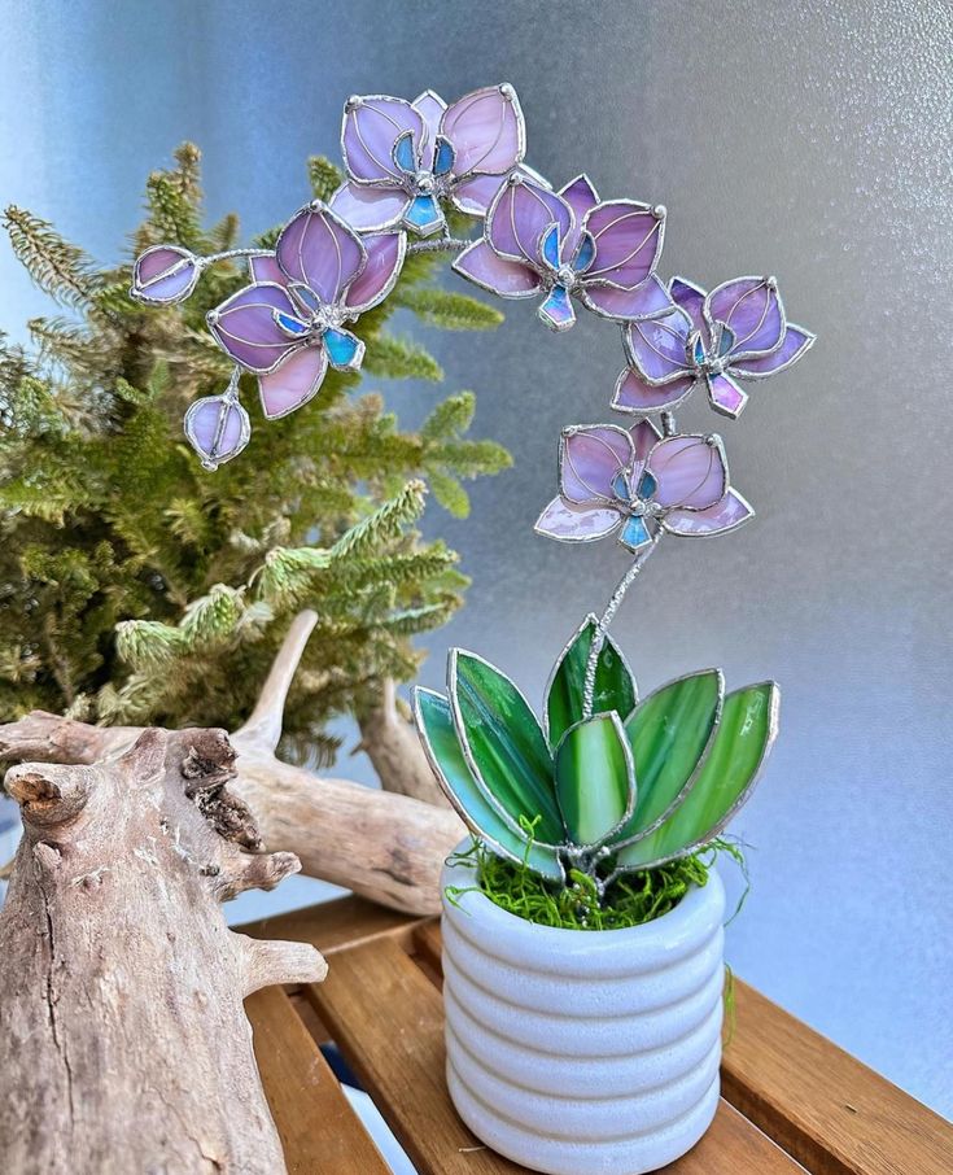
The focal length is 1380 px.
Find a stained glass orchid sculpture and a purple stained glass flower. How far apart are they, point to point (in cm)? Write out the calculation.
Stained glass orchid sculpture: pixel (606, 474), depth ≈ 51.4 cm
Purple stained glass flower: pixel (306, 305), depth ≈ 47.1 cm
Difference in the image plane ≈ 11.9 cm
Depth difference = 51.4 − 47.1 = 4.3 cm
Total distance = √(difference in the image plane² + depth difference²) = √(11.9² + 4.3²) = 12.7 cm
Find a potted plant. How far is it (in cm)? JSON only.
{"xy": [521, 783], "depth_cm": 54.5}
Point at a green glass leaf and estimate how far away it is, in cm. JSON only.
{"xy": [471, 789], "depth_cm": 52.4}
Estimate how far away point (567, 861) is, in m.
0.534
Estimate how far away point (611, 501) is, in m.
0.516
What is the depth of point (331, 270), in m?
0.466
